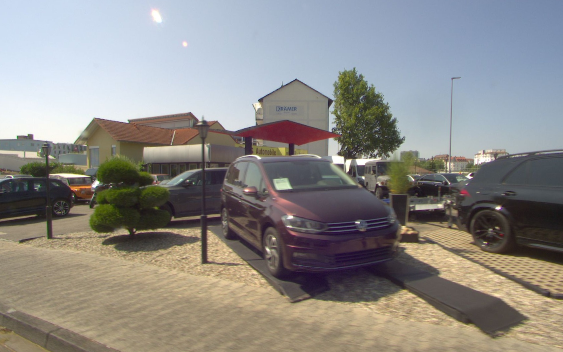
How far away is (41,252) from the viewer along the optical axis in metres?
6.63

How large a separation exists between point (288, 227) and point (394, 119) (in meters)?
49.2

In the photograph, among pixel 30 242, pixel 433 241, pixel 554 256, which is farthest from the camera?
pixel 30 242

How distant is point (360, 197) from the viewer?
14.8ft

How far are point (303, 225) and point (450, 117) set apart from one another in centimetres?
3201

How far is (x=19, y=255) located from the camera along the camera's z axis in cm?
649

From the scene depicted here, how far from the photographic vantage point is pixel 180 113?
40684 mm

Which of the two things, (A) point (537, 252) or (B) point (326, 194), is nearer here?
(B) point (326, 194)

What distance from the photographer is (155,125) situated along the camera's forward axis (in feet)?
145

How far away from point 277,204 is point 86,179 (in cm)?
1975

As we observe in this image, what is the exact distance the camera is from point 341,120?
54331 millimetres

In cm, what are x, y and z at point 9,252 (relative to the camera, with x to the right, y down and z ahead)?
(-558, 152, 673)

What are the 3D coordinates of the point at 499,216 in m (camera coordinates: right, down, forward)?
(3.82, 0.69, 5.66)

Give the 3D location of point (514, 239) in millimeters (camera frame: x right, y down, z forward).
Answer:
(3970, 1046, 5509)

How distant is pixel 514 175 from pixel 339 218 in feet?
13.0

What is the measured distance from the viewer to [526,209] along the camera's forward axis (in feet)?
17.2

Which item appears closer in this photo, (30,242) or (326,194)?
(326,194)

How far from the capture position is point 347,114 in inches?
1911

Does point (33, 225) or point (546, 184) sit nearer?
point (546, 184)

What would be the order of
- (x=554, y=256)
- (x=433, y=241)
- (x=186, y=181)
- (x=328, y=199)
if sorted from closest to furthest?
(x=328, y=199) → (x=554, y=256) → (x=433, y=241) → (x=186, y=181)

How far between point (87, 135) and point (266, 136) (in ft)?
78.5

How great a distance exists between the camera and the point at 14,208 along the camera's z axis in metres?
12.0

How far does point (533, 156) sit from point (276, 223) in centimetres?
473
